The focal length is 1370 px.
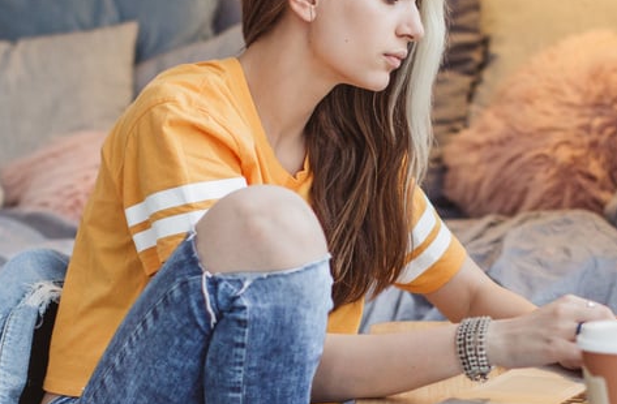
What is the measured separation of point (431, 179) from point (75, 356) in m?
1.39

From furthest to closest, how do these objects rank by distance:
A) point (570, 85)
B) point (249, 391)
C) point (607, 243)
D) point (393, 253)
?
point (570, 85) > point (607, 243) > point (393, 253) > point (249, 391)

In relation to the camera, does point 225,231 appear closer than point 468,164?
Yes

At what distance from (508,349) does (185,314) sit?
0.27m

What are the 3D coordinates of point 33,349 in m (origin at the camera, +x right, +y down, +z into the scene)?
(-0.27, 0.14, 1.34)

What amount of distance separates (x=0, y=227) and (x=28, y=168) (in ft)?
1.05

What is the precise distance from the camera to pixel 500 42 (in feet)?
9.08

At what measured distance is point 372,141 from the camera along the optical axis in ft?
5.11

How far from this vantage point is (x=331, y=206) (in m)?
1.51

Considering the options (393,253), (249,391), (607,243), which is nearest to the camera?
(249,391)

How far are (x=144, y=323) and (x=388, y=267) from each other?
0.47m

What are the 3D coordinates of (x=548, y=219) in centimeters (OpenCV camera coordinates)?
(40, 3, 225)

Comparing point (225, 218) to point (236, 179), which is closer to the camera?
point (225, 218)

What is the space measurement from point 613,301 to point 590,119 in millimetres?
566

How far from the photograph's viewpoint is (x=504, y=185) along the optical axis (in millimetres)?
2443

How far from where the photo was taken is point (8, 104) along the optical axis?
277cm

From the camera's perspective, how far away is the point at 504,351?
112 cm

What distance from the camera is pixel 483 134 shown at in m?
2.54

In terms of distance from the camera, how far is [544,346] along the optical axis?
1.11 m

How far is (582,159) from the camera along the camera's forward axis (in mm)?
2362

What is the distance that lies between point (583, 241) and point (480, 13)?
0.88 metres

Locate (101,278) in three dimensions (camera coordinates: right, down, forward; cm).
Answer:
(-20, 7, 134)

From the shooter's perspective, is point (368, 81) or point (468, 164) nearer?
point (368, 81)
